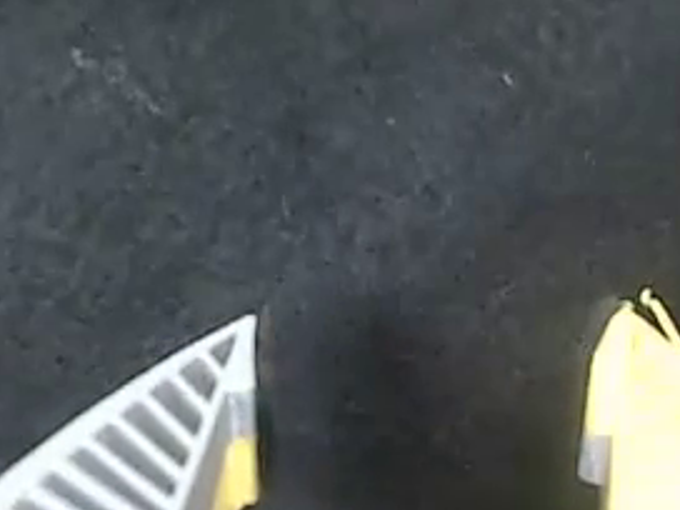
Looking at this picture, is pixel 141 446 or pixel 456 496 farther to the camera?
pixel 456 496

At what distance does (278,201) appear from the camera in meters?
0.141

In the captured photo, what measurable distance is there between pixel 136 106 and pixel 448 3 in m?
0.041

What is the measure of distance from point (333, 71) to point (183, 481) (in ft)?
0.188

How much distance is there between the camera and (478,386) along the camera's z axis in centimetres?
14.4

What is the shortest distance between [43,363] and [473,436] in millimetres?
55

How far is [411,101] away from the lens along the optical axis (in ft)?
0.458

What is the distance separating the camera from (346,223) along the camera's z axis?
14.1 centimetres

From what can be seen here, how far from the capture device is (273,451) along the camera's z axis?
142 mm

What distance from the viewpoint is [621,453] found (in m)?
0.107

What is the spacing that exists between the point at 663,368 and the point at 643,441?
0.014 meters

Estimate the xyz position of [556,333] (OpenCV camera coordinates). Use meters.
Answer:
(0.027, 0.010, 0.143)

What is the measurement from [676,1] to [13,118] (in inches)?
3.26

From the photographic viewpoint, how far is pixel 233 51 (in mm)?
139

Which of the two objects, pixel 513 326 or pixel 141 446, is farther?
pixel 513 326

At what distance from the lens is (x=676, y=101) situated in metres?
0.140

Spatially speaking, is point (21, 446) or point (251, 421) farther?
point (21, 446)

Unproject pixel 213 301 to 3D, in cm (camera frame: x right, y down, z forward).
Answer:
(-1.6, 0.6, 14.2)

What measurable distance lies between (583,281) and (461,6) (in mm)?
37

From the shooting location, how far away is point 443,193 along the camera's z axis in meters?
0.141

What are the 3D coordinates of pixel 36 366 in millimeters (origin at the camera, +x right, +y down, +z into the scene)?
(-38, 14, 143)
